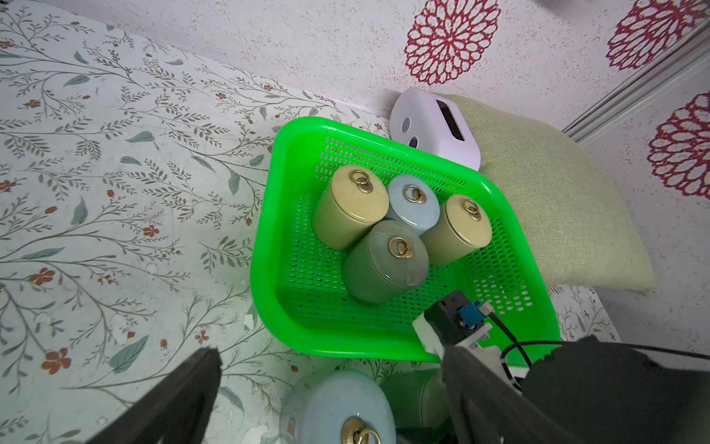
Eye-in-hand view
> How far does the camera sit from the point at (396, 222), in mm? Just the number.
298
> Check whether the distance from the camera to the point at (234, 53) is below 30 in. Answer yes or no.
yes
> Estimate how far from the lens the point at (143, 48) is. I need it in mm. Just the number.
401
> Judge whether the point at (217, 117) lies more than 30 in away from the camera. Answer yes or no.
no
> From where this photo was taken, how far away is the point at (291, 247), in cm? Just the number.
32.9
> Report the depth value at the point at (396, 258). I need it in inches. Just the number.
10.6
